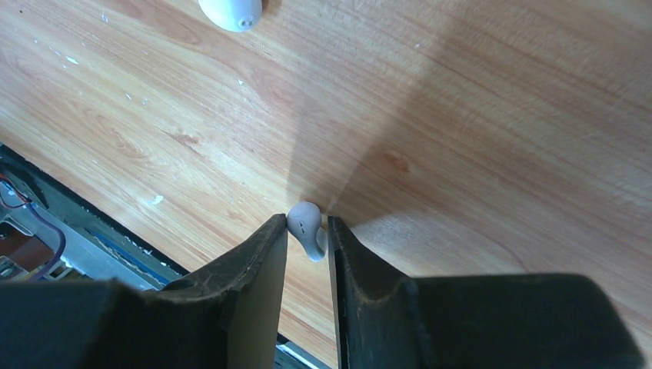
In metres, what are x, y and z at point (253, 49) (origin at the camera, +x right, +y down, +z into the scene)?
(-0.023, -0.044, 0.109)

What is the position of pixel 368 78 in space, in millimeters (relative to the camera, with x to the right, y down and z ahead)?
(13, -30, 95)

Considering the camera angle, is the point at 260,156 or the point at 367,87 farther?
the point at 260,156

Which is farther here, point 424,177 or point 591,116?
point 424,177

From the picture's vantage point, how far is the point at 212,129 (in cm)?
15.0

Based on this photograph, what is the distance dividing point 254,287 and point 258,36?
0.248 feet

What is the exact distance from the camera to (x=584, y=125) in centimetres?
7.6

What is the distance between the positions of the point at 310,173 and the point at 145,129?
0.11 meters

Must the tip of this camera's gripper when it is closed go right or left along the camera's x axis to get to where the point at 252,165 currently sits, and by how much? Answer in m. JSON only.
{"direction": "left", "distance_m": 0.026}

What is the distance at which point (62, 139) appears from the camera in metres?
0.26

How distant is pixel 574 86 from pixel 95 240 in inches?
20.92

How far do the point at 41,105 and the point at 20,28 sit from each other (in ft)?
0.25

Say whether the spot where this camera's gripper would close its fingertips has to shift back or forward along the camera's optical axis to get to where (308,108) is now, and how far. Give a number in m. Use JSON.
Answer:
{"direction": "back", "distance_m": 0.036}

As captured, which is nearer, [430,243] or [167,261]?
[430,243]

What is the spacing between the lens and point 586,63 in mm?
68

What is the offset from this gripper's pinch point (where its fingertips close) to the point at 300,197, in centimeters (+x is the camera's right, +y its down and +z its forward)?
(-0.4, -1.1, 0.1)

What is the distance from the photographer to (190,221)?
9.33 inches

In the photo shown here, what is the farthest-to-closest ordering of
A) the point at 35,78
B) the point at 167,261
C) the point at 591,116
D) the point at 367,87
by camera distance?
the point at 167,261 > the point at 35,78 > the point at 367,87 > the point at 591,116

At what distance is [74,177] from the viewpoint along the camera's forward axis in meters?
0.31

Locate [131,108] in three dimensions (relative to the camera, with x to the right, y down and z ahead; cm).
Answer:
(-10.2, -3.9, 17.4)

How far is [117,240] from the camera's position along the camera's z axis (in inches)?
15.75

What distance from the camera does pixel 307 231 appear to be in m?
0.14

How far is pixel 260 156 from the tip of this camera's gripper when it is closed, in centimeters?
3.7

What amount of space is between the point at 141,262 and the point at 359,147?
39.2cm

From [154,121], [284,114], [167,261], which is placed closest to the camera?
[284,114]

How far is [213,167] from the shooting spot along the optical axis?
0.17m

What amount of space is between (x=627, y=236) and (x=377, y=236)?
0.08 metres
